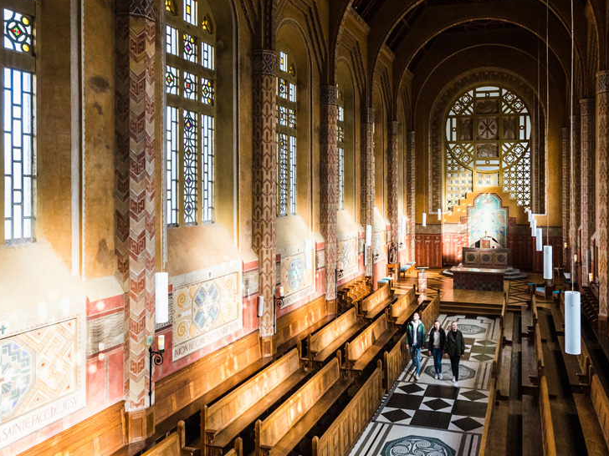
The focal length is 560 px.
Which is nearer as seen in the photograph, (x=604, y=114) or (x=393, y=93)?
(x=604, y=114)

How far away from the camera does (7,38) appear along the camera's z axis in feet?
22.6

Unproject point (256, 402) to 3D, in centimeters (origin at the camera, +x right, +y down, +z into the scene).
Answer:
(-82, 302, 973)

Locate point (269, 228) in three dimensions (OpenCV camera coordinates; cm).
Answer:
(-73, 0, 1196)

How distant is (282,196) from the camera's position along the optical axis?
573 inches

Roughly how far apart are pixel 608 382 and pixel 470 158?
1860 centimetres

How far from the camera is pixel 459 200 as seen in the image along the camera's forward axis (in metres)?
27.6

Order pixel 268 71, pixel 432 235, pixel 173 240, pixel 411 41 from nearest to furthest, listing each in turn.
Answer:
pixel 173 240, pixel 268 71, pixel 411 41, pixel 432 235

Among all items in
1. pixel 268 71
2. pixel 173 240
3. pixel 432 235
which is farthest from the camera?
pixel 432 235

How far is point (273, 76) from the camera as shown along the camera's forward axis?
472 inches

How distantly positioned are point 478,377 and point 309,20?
1021 cm

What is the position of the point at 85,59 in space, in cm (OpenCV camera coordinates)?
(-290, -224, 749)

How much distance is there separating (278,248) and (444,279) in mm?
13668

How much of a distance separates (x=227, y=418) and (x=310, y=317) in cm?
651

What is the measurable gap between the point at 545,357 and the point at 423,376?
9.44 feet

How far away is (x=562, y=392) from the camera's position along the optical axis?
33.5 feet

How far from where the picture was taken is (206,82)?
36.3 feet

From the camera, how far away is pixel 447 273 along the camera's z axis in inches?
1023

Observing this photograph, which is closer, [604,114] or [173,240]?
[173,240]

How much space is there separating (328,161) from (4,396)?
10.7 m

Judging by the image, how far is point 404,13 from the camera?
62.1ft

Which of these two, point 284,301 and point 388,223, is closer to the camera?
point 284,301

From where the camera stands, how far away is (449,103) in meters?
27.5
